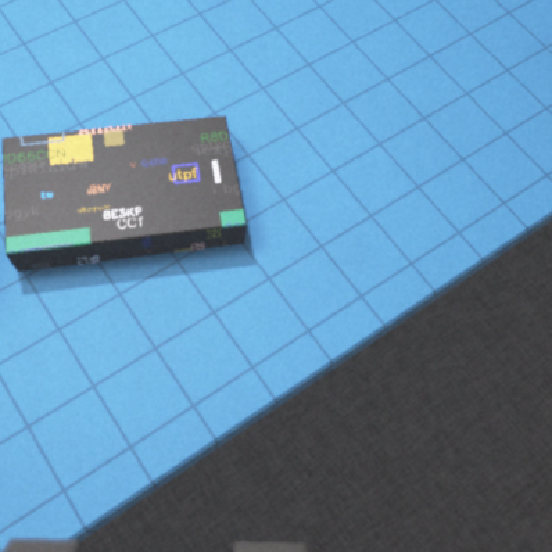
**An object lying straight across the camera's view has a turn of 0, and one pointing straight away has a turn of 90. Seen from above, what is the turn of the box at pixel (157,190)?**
Approximately 11 deg

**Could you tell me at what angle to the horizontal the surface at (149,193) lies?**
Approximately 0 deg

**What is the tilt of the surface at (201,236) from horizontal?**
Approximately 89 deg

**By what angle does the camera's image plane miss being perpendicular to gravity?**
Approximately 25 deg

